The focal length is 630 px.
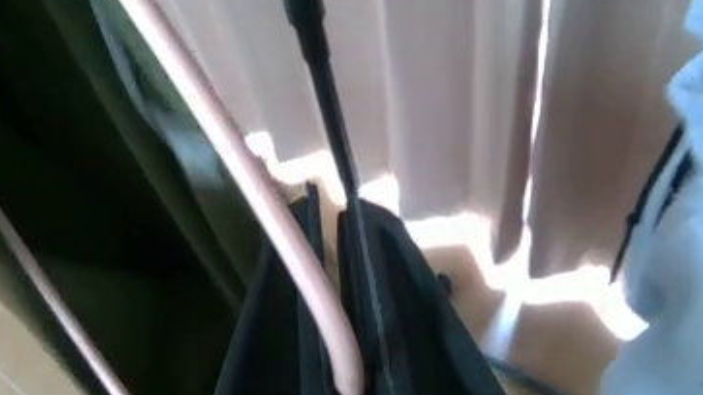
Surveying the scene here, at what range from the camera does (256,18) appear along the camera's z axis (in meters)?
0.928

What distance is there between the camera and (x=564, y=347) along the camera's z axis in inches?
43.82

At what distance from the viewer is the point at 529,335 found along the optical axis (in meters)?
1.139

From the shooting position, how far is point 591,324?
1.128 metres

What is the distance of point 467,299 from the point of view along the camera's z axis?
123.7 cm

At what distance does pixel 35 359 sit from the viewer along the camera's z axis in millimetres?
1433

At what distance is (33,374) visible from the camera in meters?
1.414
